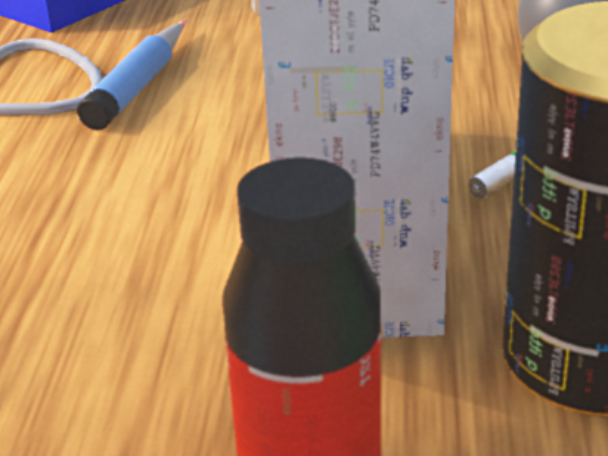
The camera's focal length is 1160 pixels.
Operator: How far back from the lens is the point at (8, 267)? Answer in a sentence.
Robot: The distance from the camera to the point at (8, 267) comes out to 46.4 centimeters.
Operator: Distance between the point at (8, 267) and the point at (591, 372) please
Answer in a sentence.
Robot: The segment joining the point at (8, 267) and the point at (591, 372) has a length of 23.2 centimeters.
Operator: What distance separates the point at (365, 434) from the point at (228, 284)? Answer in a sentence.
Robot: The point at (365, 434) and the point at (228, 284) are 5.8 centimeters apart.
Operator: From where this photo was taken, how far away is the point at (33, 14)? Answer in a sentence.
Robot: Along the camera's viewing axis, the point at (33, 14) is 65.5 centimeters out.
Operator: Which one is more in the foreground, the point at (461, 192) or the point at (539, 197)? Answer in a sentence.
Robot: Of the two, the point at (461, 192) and the point at (539, 197), the one nearest the camera is the point at (539, 197).
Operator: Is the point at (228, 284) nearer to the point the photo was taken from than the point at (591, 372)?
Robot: yes
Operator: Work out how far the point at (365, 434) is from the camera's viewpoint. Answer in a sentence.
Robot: The point at (365, 434) has a depth from the camera of 32.2 centimeters.
